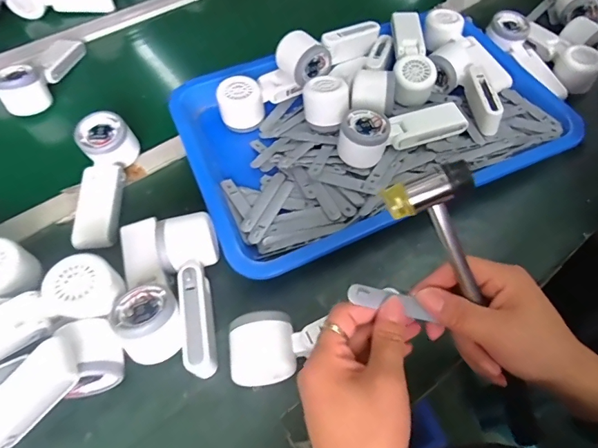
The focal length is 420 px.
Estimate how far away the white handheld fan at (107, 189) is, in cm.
51.0
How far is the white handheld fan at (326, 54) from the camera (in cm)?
57.8
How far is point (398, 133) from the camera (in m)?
0.50
